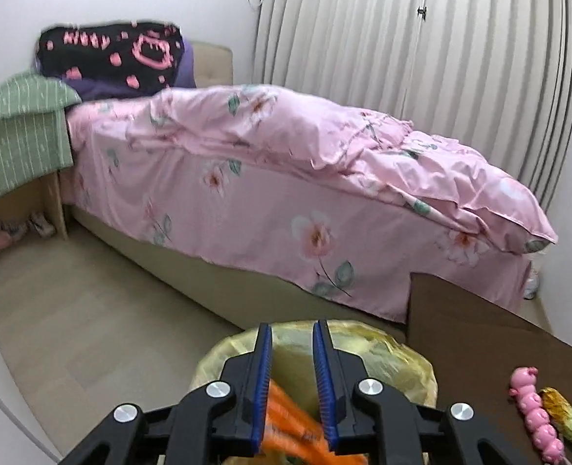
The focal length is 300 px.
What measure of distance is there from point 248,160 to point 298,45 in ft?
6.925

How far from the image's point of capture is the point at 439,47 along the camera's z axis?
171.1 cm

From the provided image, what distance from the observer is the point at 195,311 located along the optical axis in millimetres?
996

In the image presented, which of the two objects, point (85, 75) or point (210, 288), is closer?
point (210, 288)

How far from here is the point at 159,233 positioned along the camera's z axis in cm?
94.0

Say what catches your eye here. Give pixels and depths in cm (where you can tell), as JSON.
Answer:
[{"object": "table", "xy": [464, 340], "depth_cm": 33.0}, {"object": "orange wrapper", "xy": [293, 418], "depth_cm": 19.1}, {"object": "pink pig toy", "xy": [535, 413]}, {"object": "pink bed", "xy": [293, 178], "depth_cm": 64.9}, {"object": "yellow-lined trash bin", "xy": [410, 369], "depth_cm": 26.6}]

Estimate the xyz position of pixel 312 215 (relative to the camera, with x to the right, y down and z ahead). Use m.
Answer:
(0.058, -0.037, 0.655)

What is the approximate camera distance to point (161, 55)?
1.559 m

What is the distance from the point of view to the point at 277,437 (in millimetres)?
172

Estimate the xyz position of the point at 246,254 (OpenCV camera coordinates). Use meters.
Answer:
(-0.104, 0.056, 0.781)

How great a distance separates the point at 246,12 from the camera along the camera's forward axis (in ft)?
7.076

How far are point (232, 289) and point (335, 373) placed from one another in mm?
804

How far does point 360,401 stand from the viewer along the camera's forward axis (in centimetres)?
6.7

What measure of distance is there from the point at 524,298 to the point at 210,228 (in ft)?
6.104

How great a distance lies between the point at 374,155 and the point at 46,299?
48.42 inches

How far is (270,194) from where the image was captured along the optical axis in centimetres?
69.0

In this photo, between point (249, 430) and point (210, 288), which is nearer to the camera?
point (249, 430)

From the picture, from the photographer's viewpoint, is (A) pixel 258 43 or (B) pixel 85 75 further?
(A) pixel 258 43
